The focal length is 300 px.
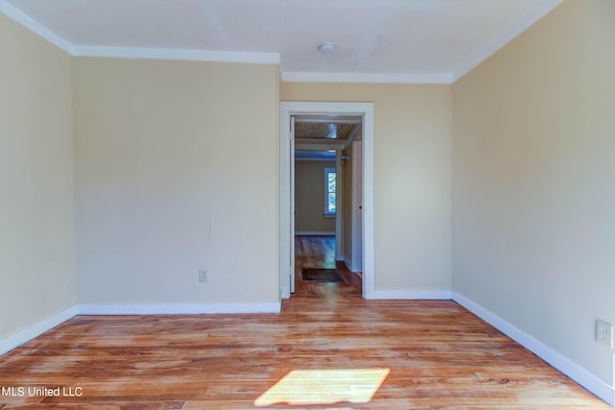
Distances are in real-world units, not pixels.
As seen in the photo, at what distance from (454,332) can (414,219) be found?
1175 millimetres

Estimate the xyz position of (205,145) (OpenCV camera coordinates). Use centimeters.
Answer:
(-93, -54, 272)

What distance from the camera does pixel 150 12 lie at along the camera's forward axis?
209 centimetres

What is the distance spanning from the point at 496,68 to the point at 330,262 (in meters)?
3.69

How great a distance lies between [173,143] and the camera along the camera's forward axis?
271 cm

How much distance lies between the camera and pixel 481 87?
263cm

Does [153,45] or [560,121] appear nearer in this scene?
[560,121]

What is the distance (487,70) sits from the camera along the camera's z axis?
2545 millimetres

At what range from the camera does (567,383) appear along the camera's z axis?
1710mm

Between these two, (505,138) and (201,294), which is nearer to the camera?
(505,138)

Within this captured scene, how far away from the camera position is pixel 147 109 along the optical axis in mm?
2686

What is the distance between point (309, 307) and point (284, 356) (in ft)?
3.07

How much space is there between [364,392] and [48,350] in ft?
7.01

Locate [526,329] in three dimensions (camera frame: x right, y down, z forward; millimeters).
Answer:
(1564, 894, 2135)

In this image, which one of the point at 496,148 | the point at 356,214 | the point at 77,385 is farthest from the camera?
the point at 356,214

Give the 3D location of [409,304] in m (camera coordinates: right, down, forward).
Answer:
(1.03, 1.00, 2.99)

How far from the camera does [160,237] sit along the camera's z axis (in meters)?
2.71

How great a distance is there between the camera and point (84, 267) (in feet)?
8.77

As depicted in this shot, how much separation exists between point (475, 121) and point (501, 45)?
618mm

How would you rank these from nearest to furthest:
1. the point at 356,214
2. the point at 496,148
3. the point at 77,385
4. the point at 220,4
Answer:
the point at 77,385, the point at 220,4, the point at 496,148, the point at 356,214

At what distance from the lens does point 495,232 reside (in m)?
2.46

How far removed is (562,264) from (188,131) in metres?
2.98

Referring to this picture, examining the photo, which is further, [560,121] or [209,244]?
[209,244]
